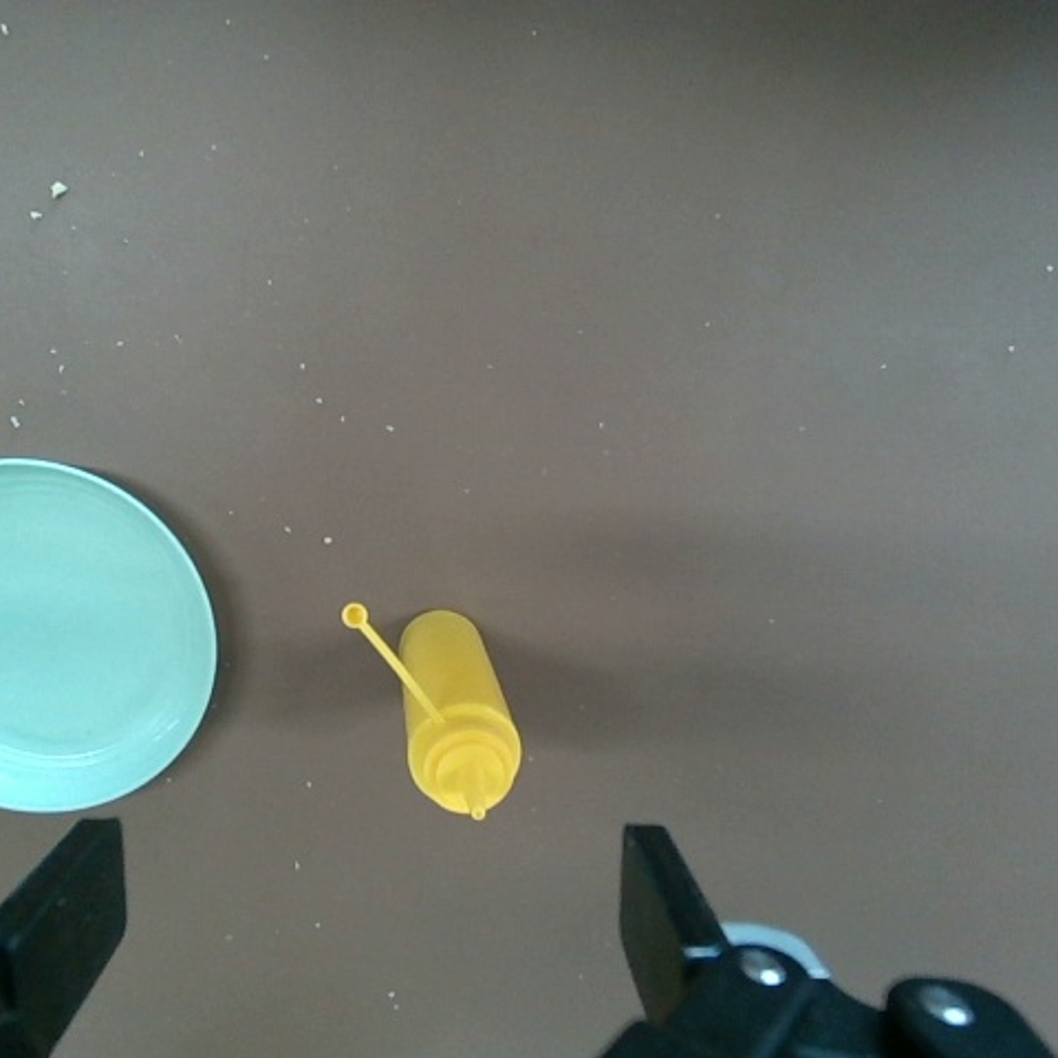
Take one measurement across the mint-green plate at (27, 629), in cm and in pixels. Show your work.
Physical span ≈ 19.9 cm
Opposite edges: (28, 459), (28, 810)
Span in pixels = 810 - 459 = 351 px
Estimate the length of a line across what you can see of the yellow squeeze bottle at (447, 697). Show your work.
Physical span ≈ 4.3 cm
Opposite edges: (407, 715), (494, 677)
Span in pixels = √((494 - 407)² + (715 - 677)²) = 95 px
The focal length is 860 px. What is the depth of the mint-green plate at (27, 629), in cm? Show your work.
Depth = focal length · physical span / span in pixels = 860 · 19.9 / 351 = 48.8 cm
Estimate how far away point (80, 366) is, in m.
0.452
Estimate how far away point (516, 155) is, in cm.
44.1
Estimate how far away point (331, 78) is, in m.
0.430
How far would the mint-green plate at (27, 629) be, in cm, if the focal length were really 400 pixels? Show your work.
Depth = focal length · physical span / span in pixels = 400 · 19.9 / 351 = 22.7 cm
